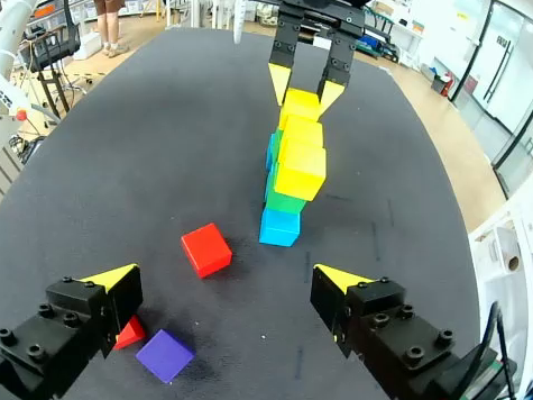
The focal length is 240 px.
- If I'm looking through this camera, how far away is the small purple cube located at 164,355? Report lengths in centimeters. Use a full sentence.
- The small purple cube located at 164,355 lies at roughly 12.4 cm from the camera.
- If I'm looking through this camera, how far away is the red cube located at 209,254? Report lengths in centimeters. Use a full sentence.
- The red cube located at 209,254 lies at roughly 17.4 cm from the camera.
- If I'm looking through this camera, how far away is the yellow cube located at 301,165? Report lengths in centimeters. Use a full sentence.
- The yellow cube located at 301,165 lies at roughly 15.6 cm from the camera.
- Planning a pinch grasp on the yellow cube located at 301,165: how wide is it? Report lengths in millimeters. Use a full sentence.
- A grasp on the yellow cube located at 301,165 requires a jaw opening of about 32 mm.
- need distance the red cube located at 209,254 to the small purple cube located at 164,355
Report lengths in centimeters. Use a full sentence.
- Measured point to point, the red cube located at 209,254 and the small purple cube located at 164,355 are 8.4 cm apart.
